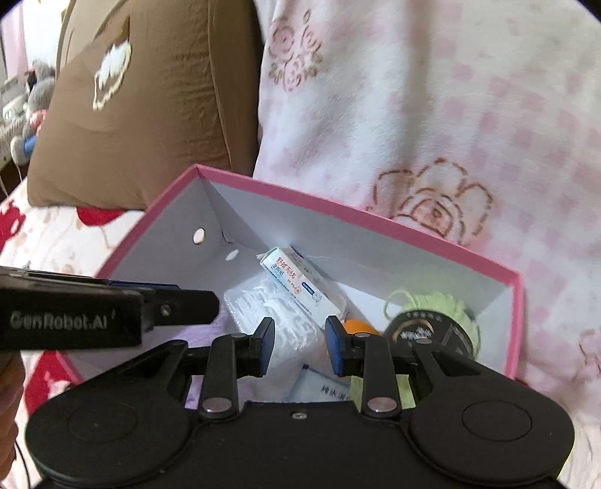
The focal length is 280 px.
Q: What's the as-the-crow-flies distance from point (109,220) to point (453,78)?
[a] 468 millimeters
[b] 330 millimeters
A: a
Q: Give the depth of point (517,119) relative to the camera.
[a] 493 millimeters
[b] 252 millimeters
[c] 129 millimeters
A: c
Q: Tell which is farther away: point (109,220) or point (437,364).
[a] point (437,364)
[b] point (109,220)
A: b
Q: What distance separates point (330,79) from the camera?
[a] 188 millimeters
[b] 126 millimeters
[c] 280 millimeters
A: a
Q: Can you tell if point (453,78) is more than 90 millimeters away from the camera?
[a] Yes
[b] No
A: a
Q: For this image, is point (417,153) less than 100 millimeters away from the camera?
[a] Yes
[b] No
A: b
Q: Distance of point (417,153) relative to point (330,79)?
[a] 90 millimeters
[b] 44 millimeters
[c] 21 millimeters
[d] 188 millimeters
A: a
